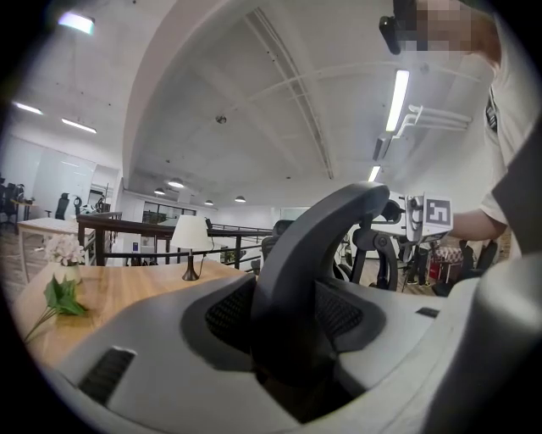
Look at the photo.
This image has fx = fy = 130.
How much distance separates the camera from the point at column 336, row 164? Tell me briefly.
Close to 424cm.
How much distance separates the camera from the point at column 360, row 145? Tell me briefly.
Close to 296cm.
How much distance separates the camera from the point at column 373, row 141? Tell me briefly.
Close to 262cm.
How much distance separates the camera from the point at column 250, row 131? Tell me briefly.
Close to 307cm.
